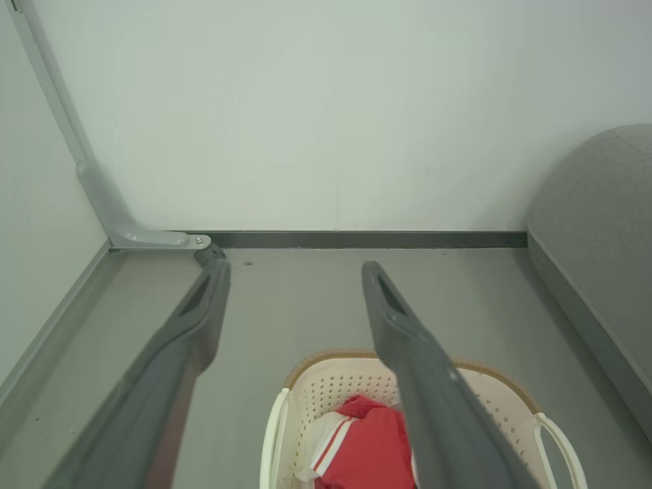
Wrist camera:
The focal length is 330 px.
**Given 30 inches, is the clothing @ (x=367, y=449) nearer the camera than that? Return a boolean.**
True

**Given 40 inches, is the floor @ (x=502, y=305) nearer the camera than that? Return a boolean.**
True

**Given 9 inches, is the basket @ (x=327, y=394) nearer the camera than that? Return a boolean.**
False

**Given 40 inches, is point (x=246, y=377) nearer the camera than that? Return a boolean.**
True

**Given 11 inches, is point (x=528, y=451) nearer the camera than that? Return a boolean.**
False

**Given 51 inches, is point (x=120, y=212) nearer the camera than that? Return a boolean.**
True

**By how much does the camera's distance to point (x=510, y=119) exceed its distance to point (x=333, y=374), in inches? Digits only.**
7.1

**What is the depth value of point (x=506, y=107), in inches? Digits only.**
23.7

